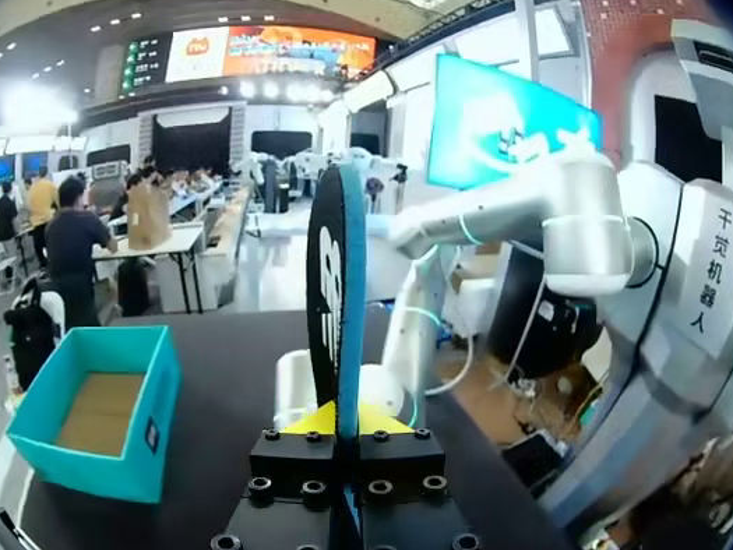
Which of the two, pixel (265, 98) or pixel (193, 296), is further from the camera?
pixel (265, 98)

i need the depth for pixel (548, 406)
1.58 m

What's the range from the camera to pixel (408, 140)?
4.74 m

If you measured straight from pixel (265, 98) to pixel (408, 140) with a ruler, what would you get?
3.34 m

